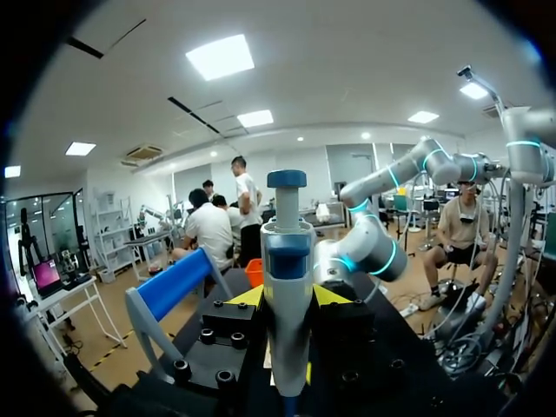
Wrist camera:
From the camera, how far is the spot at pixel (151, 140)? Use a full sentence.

The z-distance from the camera to the spot at pixel (151, 140) is 262.9 centimeters.

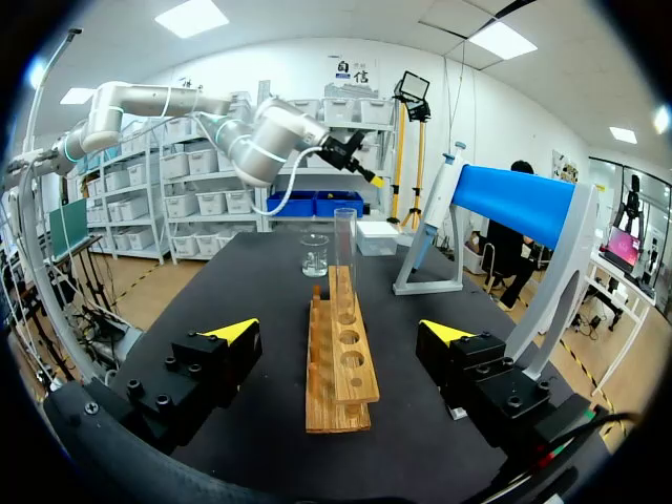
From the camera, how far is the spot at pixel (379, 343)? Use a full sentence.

The z-distance from the camera to the spot at pixel (379, 343) is 31.1 centimeters.

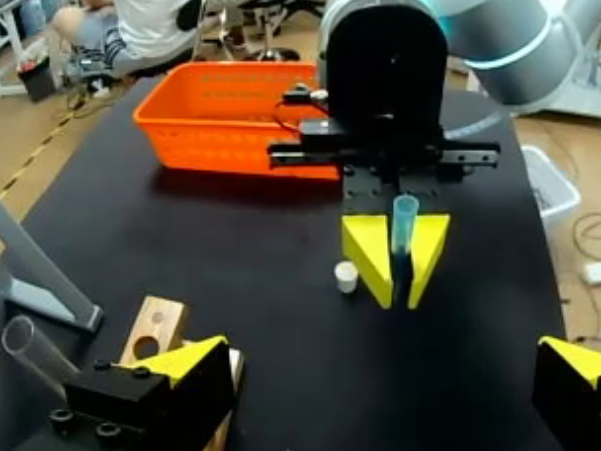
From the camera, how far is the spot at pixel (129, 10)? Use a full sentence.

The z-distance from the camera to the spot at pixel (129, 10) is 130.2 centimeters.

